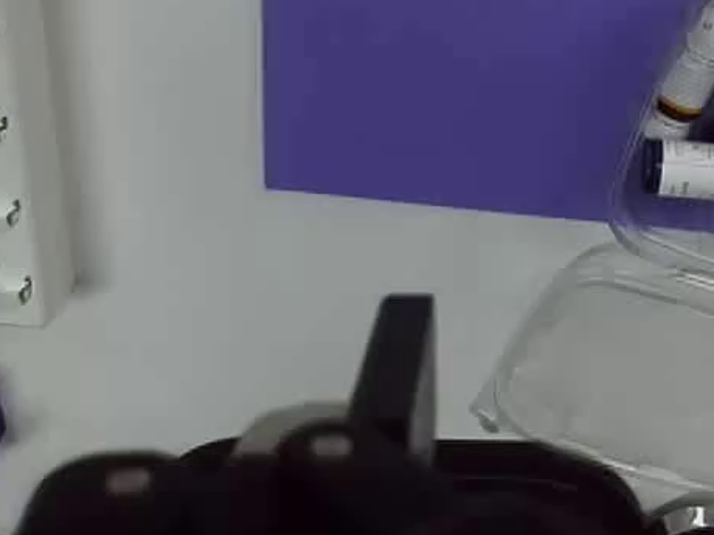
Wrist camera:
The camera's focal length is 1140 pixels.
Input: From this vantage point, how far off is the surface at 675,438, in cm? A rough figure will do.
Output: 60 centimeters.
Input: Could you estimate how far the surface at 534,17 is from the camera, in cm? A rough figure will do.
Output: 48 centimeters.
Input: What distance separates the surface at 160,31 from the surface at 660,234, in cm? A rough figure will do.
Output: 24 centimeters.
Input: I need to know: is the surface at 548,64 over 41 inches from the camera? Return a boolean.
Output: False
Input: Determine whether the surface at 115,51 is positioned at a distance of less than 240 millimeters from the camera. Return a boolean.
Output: False
